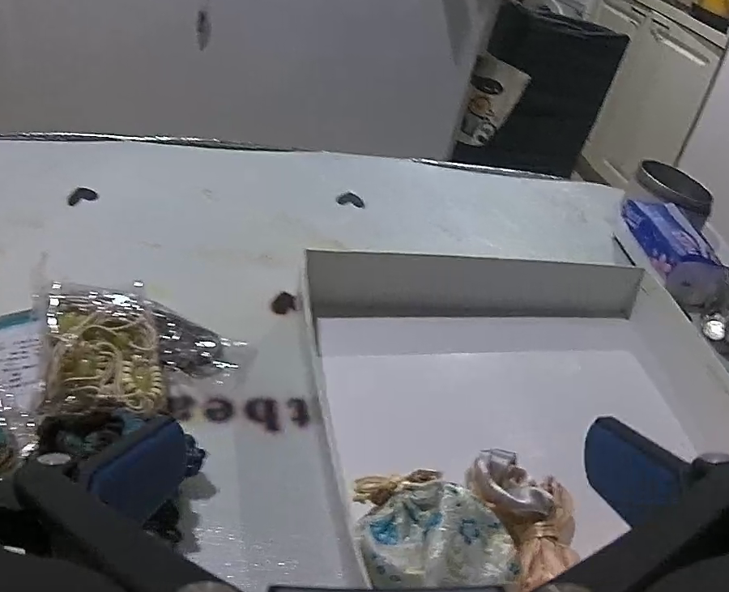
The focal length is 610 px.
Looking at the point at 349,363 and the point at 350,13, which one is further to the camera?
the point at 350,13

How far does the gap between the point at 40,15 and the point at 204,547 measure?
113.0 centimetres

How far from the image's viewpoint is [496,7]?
1.20 m

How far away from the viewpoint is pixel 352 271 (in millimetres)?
443

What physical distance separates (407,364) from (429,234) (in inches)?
7.10

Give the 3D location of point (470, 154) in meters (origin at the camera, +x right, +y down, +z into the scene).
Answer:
(0.261, -0.351, 1.454)

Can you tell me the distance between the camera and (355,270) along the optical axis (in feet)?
1.46

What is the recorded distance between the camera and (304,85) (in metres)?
1.21

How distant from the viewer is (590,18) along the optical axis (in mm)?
2441

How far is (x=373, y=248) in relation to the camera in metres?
0.54

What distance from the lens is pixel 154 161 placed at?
57.4 centimetres

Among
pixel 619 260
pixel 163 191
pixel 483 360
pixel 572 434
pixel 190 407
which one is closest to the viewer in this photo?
pixel 190 407

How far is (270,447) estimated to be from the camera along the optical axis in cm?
35.4

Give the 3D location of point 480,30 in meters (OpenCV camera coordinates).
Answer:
(0.249, -0.575, 1.202)

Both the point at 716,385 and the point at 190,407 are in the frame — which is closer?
the point at 190,407

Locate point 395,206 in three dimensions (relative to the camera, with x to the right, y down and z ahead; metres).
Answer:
(0.031, -0.089, 0.598)

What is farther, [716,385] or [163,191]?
[163,191]

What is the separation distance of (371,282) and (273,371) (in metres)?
0.10

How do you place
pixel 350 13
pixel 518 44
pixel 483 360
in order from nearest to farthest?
pixel 483 360
pixel 350 13
pixel 518 44

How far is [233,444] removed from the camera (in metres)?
0.35

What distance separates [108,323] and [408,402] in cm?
20.0

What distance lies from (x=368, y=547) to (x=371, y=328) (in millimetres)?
200

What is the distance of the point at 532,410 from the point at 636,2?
2.38 metres
